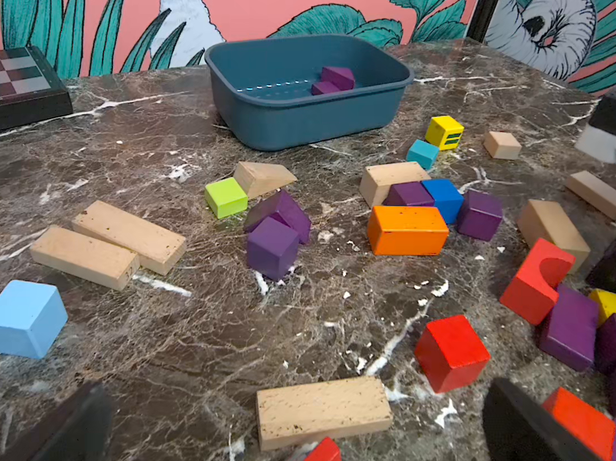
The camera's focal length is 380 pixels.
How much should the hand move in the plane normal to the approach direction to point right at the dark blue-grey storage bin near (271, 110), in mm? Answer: left by 23 mm and down by 28 mm
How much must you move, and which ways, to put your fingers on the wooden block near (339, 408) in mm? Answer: right by 25 mm, down by 115 mm and forward by 75 mm
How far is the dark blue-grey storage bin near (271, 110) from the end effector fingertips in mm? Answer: 322 mm
